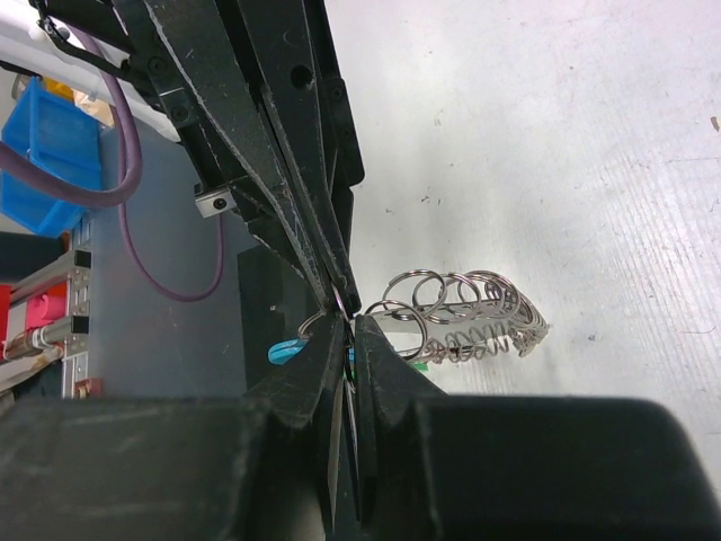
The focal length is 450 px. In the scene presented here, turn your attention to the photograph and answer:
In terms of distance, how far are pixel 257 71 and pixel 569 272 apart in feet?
1.019

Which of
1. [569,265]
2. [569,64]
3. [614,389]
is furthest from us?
[569,64]

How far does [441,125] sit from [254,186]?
323 mm

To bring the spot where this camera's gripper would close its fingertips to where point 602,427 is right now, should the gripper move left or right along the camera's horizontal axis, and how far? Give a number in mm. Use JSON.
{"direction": "right", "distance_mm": 21}

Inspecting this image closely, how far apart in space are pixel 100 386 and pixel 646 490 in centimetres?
82.6

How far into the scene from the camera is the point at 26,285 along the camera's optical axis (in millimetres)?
881

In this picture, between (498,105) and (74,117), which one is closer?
(498,105)

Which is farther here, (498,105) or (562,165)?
(498,105)

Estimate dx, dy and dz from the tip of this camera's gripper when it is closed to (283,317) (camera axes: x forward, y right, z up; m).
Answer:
(0.377, -0.086, -0.038)

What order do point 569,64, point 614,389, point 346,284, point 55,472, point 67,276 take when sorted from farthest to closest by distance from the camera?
point 67,276 > point 569,64 > point 614,389 > point 346,284 > point 55,472

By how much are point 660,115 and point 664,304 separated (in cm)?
15.3

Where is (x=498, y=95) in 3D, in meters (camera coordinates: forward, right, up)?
(0.431, 0.137, 0.170)

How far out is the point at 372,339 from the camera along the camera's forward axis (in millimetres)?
116

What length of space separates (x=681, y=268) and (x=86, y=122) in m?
0.958

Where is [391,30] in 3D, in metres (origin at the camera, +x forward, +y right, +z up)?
(0.517, 0.039, 0.279)

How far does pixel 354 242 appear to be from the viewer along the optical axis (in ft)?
1.613

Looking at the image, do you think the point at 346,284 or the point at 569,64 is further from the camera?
the point at 569,64

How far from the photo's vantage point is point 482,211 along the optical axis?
1.372 ft

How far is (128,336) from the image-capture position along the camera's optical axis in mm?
695

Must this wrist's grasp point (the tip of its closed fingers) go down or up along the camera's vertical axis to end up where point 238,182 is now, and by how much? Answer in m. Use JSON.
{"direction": "up", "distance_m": 0.055}

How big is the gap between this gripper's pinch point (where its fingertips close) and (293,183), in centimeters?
5.1

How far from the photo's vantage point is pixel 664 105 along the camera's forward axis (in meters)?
0.352

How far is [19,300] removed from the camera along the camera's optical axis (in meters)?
0.907

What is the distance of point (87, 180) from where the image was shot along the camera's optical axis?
786 millimetres

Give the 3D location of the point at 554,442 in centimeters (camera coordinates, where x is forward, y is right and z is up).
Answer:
(3.1, 1.4, -1.2)

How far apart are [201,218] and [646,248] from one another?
1.796 ft

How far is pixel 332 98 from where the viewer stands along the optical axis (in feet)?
0.610
